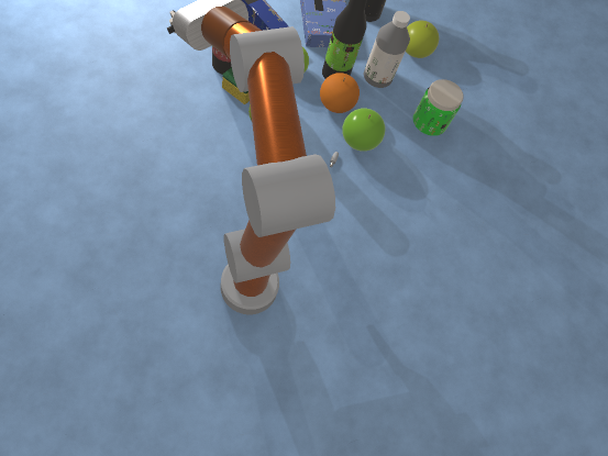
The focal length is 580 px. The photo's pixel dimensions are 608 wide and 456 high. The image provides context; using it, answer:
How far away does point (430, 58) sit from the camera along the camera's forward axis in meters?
1.273

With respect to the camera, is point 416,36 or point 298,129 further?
point 416,36

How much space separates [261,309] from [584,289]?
23.63 inches

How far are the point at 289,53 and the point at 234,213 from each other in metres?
0.377

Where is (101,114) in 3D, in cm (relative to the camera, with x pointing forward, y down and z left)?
(107.7, -21.3, 38.0)

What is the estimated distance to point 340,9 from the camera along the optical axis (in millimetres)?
1245

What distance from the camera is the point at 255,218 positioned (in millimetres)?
594

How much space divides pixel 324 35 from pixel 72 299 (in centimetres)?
72.2

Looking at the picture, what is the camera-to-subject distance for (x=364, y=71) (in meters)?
1.216

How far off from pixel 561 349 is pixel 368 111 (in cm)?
54.3

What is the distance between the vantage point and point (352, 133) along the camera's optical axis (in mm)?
1081

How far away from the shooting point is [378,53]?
44.78 inches

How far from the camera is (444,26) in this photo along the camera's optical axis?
132.3 centimetres

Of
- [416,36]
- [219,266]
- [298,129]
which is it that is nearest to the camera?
[298,129]

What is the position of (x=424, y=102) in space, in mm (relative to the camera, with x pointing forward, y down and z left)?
(1120, -242, -233)

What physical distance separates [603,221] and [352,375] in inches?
23.88

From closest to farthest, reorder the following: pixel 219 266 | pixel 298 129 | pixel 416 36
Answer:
pixel 298 129 → pixel 219 266 → pixel 416 36

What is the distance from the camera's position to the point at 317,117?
1154 mm

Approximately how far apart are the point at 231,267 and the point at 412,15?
0.808 metres

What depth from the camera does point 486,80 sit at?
1269mm

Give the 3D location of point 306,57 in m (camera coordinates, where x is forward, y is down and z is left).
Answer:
(1.147, -0.338, -0.004)
